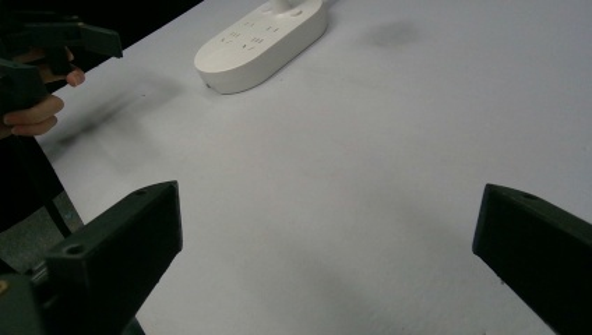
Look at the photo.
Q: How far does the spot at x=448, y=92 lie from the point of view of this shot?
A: About 9.7 in.
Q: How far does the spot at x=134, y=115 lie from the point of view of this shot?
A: About 14.5 in.
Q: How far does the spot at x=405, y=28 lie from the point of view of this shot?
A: About 12.7 in.
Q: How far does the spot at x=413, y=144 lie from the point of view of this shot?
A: About 8.8 in.
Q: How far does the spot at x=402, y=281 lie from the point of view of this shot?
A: About 6.6 in.
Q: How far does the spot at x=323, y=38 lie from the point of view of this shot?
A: About 14.1 in.
